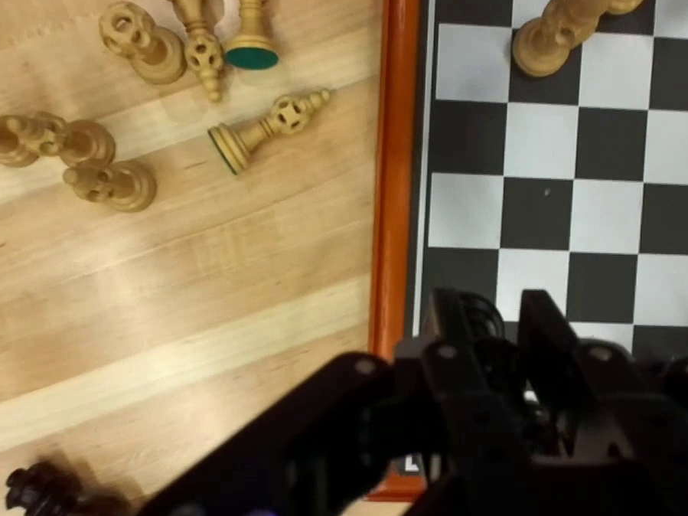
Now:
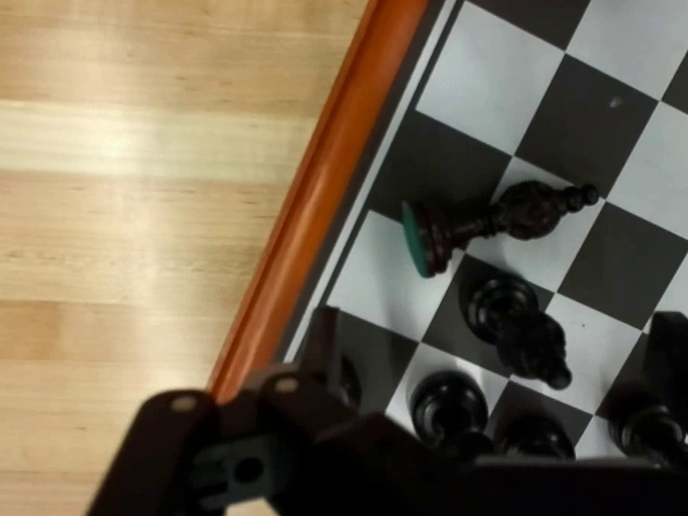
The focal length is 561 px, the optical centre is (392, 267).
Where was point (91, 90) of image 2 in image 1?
[225, 315]
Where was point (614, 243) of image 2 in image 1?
[588, 275]
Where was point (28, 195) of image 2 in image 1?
[206, 396]
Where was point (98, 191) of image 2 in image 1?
[248, 376]
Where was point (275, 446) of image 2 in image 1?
on the gripper
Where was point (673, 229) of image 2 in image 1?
[621, 251]
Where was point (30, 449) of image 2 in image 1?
out of view
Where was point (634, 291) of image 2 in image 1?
[615, 300]
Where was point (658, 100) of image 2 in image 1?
[572, 180]
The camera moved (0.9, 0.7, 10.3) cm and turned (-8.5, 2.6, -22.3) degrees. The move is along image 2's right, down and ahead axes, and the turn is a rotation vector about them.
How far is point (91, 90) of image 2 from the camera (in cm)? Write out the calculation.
In image 1: (225, 315)
Lens distortion: small
Corrected for the turn = (225, 315) rotated by (8.5, -2.6, 22.3) degrees = (207, 160)
Shift in x = 207 − 91 = 116 px
Pixels from centre = 207 − 392 = -185 px
Depth = (focal length × move right − pixels from centre × move ahead) / shift = (561 × 0.9 − (-185) × 10.3) / 116 = (504.9 − (-1905.5)) / 116 = 2410.4 / 116 = 20.8 cm
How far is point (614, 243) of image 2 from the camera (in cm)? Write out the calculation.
In image 1: (588, 275)
Lens distortion: small
Corrected for the turn = (588, 275) rotated by (8.5, -2.6, 22.3) degrees = (559, 262)
Shift in x = 559 − 614 = -55 px
Pixels from centre = 559 − 392 = 167 px
Depth = (focal length × move right − pixels from centre × move ahead) / shift = (561 × 0.9 − 167 × 10.3) / (-55) = (504.9 − 1720.1) / (-55) = -1215.2 / (-55) = 22.1 cm
